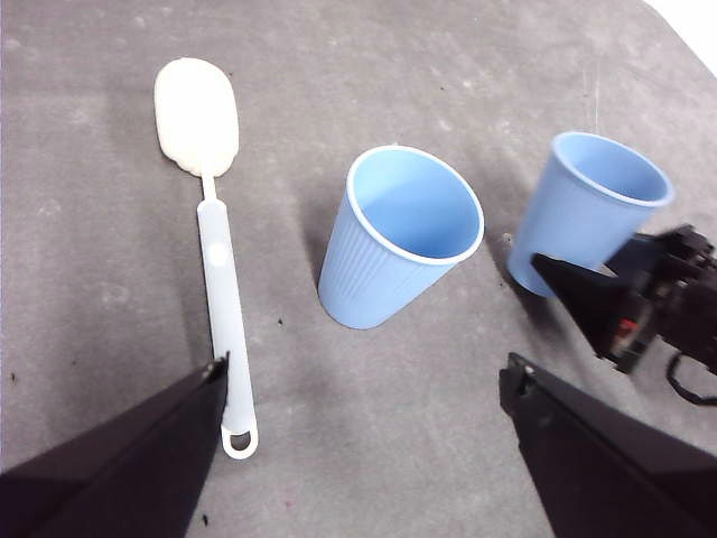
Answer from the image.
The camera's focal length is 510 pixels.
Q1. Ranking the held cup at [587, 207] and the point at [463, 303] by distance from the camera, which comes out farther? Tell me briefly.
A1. The point at [463, 303].

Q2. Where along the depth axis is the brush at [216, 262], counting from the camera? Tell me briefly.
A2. About 317 millimetres from the camera.

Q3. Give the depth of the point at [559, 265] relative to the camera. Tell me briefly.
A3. Its depth is about 360 millimetres.

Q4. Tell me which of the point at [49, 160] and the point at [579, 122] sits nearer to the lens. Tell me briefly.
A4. The point at [49, 160] is the nearer one.

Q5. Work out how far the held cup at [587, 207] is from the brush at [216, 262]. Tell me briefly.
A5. Around 237 millimetres, point to point.

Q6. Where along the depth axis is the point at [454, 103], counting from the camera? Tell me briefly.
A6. Estimated at 541 millimetres.

